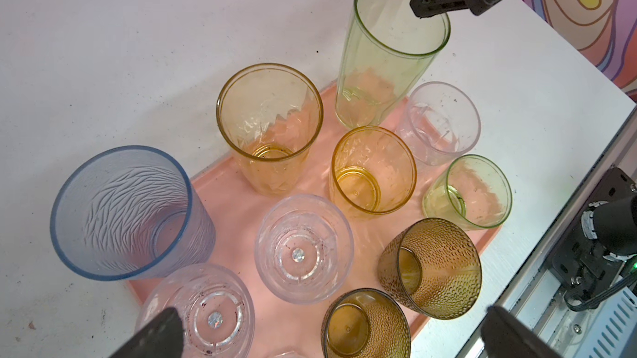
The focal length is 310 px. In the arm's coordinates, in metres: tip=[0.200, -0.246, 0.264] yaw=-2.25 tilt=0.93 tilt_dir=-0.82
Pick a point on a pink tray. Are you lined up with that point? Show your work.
Pink tray: at (288, 323)
Going straight down, the gripper lands at: (287, 315)
Gap right in the picture ≈ 0.001 m
Gap up in the picture ≈ -0.007 m
Picture right, in the arm's axes = (cos(yaw), sin(yaw)) = (cos(-2.25), sin(-2.25)) = (-0.628, -0.778)
Picture up, in the arm's axes = (-sin(yaw), cos(yaw)) = (0.778, -0.628)
Move = gap right · picture right + gap up · picture up = 0.001 · (-0.628, -0.778) + (-0.007) · (0.778, -0.628) = (-0.006, 0.004) m
Goal = tip + move = (0.200, -0.246) + (-0.006, 0.004) = (0.194, -0.242) m
Distance to move = √((-0.006)² + 0.004²) = 0.007 m
Lined up (within 0.02 m)? 0.007 < 0.02, so yes
